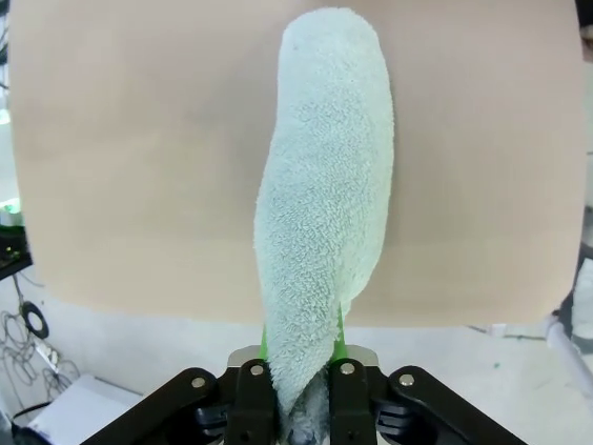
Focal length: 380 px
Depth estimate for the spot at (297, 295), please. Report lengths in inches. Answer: 4.5
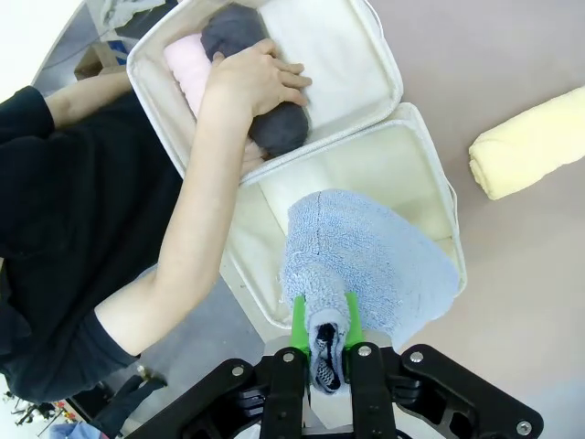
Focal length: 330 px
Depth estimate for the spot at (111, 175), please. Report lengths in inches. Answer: 15.6
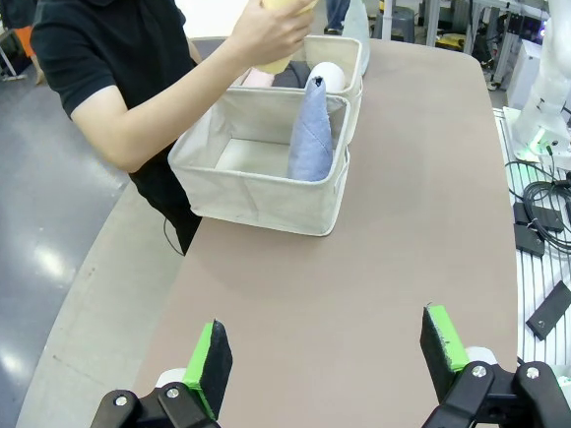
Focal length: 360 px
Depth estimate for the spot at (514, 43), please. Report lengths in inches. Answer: 75.2
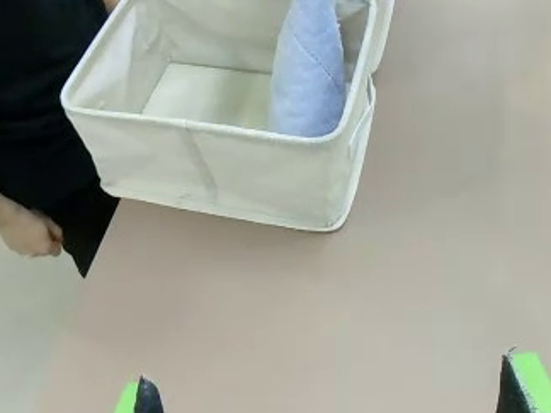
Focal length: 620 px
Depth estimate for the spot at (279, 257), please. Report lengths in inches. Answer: 24.2
